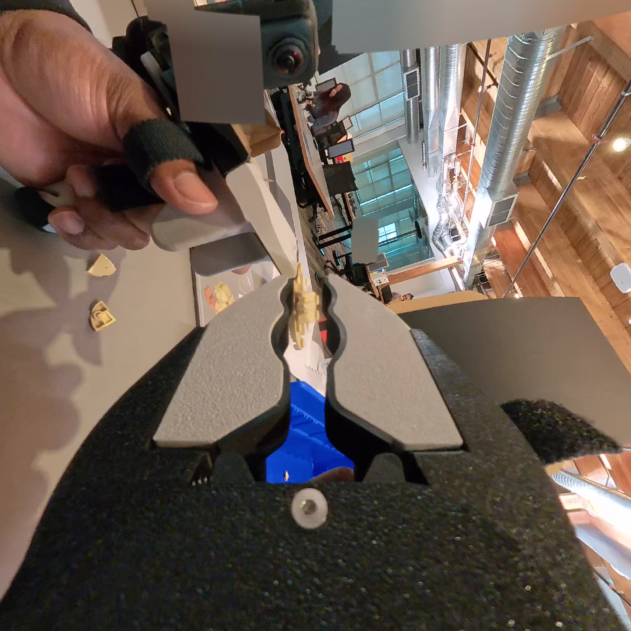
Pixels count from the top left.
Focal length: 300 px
Is it point (x=131, y=239) or point (x=506, y=152) that's closer to the camera? Point (x=131, y=239), by the look of it.
Give an estimate of the distance between point (x=305, y=143) and point (x=131, y=239). Measure in cm. Just about 272 cm.
Find the depth of point (x=305, y=143). Measure in cm. Depth: 249 cm.
Depth of point (x=141, y=265) from the viewer, in cm? It's 25 cm away.
Check if point (x=574, y=165) is closer to camera than point (x=125, y=96). No.
Estimate how far from the lens point (x=607, y=328) is. Measure in cm. I'd estimate 378 cm.
What distance separates point (x=506, y=152) from point (x=141, y=265), in cm? Roughly 431 cm.
